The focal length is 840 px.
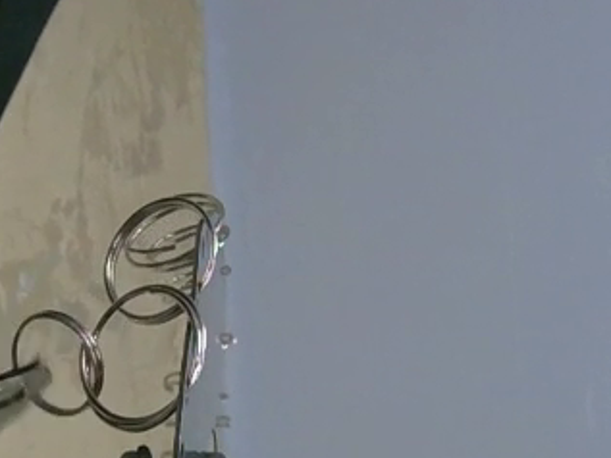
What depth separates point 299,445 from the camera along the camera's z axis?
694 mm

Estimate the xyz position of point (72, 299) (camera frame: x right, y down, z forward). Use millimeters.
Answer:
(-152, 46, 529)

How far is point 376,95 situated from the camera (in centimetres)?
70.3

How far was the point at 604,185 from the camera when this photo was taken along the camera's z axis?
637 millimetres

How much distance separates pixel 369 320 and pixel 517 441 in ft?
0.47

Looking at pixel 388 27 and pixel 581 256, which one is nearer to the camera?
pixel 581 256

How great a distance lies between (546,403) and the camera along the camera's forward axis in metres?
0.63

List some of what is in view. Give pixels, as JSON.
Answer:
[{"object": "keyring", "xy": [151, 358]}]

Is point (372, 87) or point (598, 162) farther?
point (372, 87)

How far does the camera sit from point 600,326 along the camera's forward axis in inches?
24.67

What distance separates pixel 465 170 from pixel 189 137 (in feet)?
0.73

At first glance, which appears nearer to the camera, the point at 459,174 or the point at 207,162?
the point at 459,174

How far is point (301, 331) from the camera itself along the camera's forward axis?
703 mm

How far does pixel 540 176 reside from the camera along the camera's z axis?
652 mm

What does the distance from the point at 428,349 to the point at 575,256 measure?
12.6cm

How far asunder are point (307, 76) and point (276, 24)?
57 millimetres

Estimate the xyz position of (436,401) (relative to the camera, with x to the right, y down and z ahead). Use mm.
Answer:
(99, 134, 660)

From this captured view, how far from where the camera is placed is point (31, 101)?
51.2 cm
